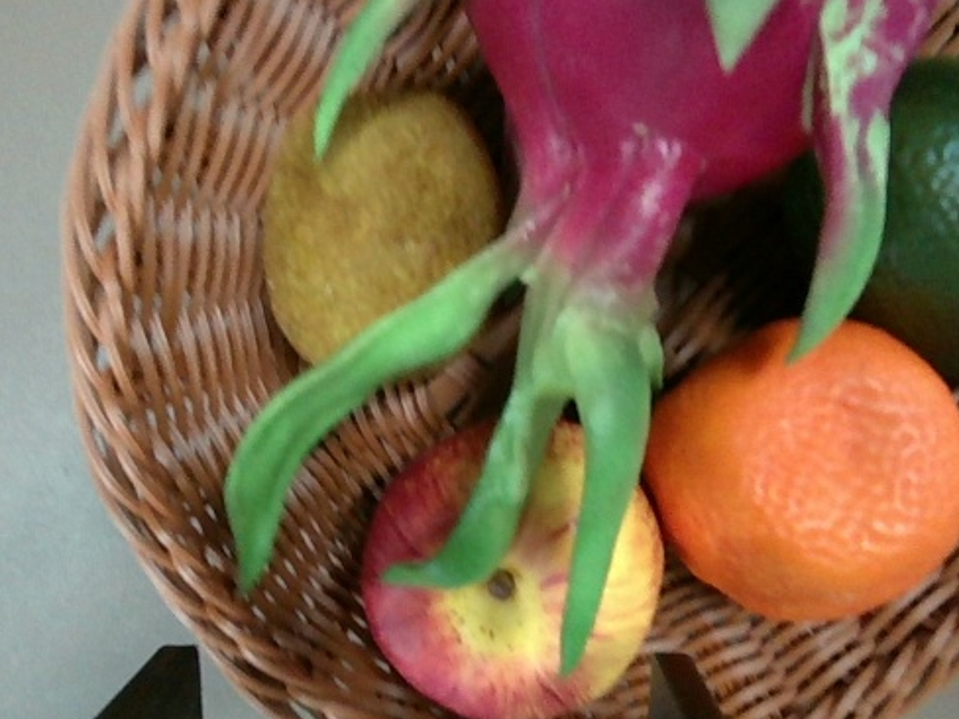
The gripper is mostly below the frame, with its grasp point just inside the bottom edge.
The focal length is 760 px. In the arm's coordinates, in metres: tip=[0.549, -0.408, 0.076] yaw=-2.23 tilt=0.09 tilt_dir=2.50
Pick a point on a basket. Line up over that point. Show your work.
Basket: at (221, 48)
Where the gripper would land: (428, 678)
Offset right in the image ≈ -0.040 m
Offset up in the image ≈ 0.138 m
Image right, in the arm's axes = (cos(yaw), sin(yaw)) = (cos(-2.23), sin(-2.23)) = (-0.612, -0.790)
Image up, in the arm's axes = (-sin(yaw), cos(yaw)) = (0.790, -0.612)
Move = offset right × image right + offset up × image up = -0.040 × (-0.612, -0.790) + 0.138 × (0.790, -0.612) = (0.134, -0.053) m
Target = tip + move = (0.549, -0.408) + (0.134, -0.053) = (0.683, -0.461) m
Distance to move = √(0.134² + (-0.053)²) = 0.144 m
Lined up to begin with (within 0.02 m)? 0.144 ≥ 0.02, so no
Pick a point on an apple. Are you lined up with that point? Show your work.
Apple: at (474, 647)
Where the gripper would land: (428, 678)
Offset right in the image ≈ 0.010 m
Offset up in the image ≈ 0.008 m
Image right, in the arm's axes = (cos(yaw), sin(yaw)) = (cos(-2.23), sin(-2.23)) = (-0.612, -0.790)
Image up, in the arm's axes = (-sin(yaw), cos(yaw)) = (0.790, -0.612)
Move = offset right × image right + offset up × image up = 0.010 × (-0.612, -0.790) + 0.008 × (0.790, -0.612) = (0.000, -0.013) m
Target = tip + move = (0.549, -0.408) + (0.000, -0.013) = (0.549, -0.421) m
Distance to move = √(0.000² + (-0.013)²) = 0.013 m
Lined up (within 0.02 m)? 0.013 < 0.02, so yes
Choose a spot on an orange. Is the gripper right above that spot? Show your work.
Orange: at (810, 480)
Where the gripper would land: (428, 678)
Offset right in the image ≈ 0.081 m
Offset up in the image ≈ 0.047 m
Image right, in the arm's axes = (cos(yaw), sin(yaw)) = (cos(-2.23), sin(-2.23)) = (-0.612, -0.790)
Image up, in the arm's axes = (-sin(yaw), cos(yaw)) = (0.790, -0.612)
Move = offset right × image right + offset up × image up = 0.081 × (-0.612, -0.790) + 0.047 × (0.790, -0.612) = (-0.012, -0.093) m
Target = tip + move = (0.549, -0.408) + (-0.012, -0.093) = (0.537, -0.501) m
Distance to move = √((-0.012)² + (-0.093)²) = 0.094 m
Lined up (within 0.02 m)? 0.094 ≥ 0.02, so no
